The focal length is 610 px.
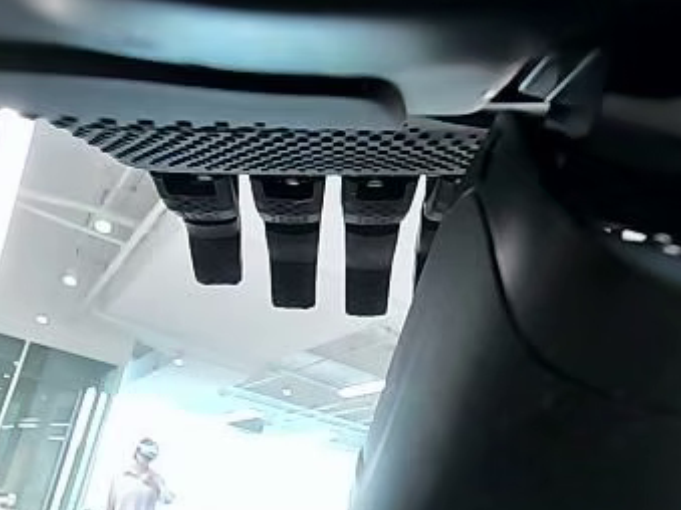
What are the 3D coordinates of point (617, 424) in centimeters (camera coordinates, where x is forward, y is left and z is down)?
(5.1, -2.4, 1.4)

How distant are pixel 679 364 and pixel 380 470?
1.23 inches

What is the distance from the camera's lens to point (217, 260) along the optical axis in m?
0.176

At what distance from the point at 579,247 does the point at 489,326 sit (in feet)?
0.034

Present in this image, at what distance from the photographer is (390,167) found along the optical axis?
0.324 ft

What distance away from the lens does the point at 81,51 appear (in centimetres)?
6.1

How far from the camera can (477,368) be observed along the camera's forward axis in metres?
0.055

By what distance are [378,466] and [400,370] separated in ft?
0.035

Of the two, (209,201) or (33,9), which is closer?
(33,9)

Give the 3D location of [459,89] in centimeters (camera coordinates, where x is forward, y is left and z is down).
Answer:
(6.1, -1.2, -1.6)

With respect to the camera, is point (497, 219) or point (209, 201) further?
point (209, 201)

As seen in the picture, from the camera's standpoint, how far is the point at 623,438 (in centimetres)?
5.2

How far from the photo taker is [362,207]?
0.490ft

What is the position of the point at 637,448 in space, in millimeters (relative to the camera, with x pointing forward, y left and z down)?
(52, -25, 17)

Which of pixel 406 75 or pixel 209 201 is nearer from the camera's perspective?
pixel 406 75

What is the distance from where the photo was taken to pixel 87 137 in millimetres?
85

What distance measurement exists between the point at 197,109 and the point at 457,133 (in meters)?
0.036

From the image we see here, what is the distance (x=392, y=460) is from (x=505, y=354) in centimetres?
1.8

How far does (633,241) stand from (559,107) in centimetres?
1.4

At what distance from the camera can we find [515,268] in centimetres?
5.3

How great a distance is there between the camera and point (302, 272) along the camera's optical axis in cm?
19.2
